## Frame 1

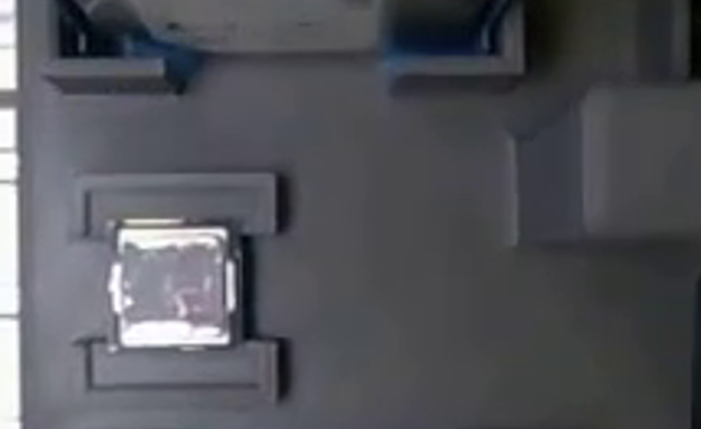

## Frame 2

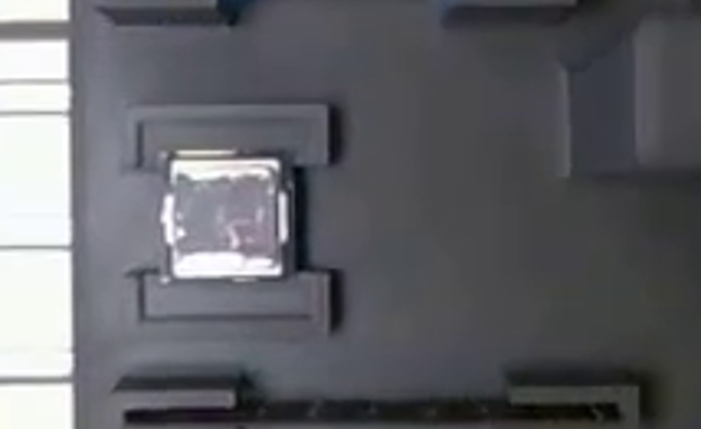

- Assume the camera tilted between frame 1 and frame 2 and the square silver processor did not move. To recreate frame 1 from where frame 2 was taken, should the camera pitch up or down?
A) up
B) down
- A
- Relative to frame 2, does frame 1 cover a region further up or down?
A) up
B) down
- A
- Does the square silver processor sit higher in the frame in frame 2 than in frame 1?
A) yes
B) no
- A
